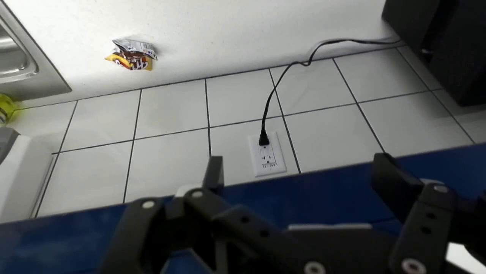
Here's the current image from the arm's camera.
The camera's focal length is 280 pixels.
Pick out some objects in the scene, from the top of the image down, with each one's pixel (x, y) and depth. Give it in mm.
- black appliance: [448, 37], 562 mm
- crumpled snack wrapper: [131, 54], 708 mm
- stainless steel sink: [26, 73], 776 mm
- yellow bottle: [7, 106], 829 mm
- black power cord: [263, 140], 704 mm
- white power outlet: [269, 159], 674 mm

